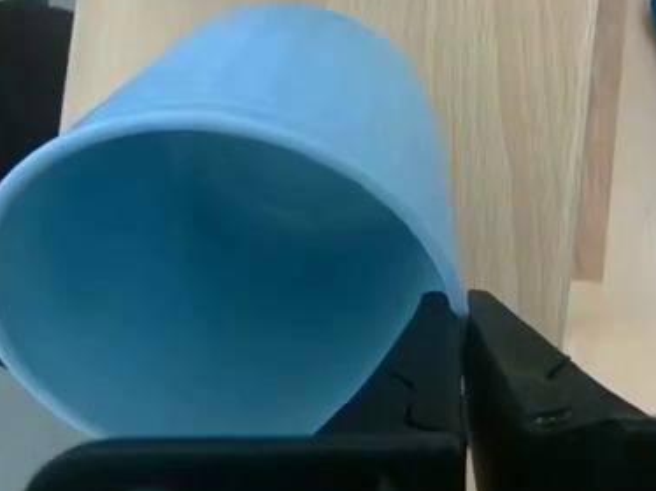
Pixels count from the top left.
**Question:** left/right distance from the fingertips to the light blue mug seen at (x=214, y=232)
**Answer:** 0.062 m to the left

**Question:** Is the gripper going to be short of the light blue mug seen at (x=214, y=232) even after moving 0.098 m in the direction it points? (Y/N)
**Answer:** N

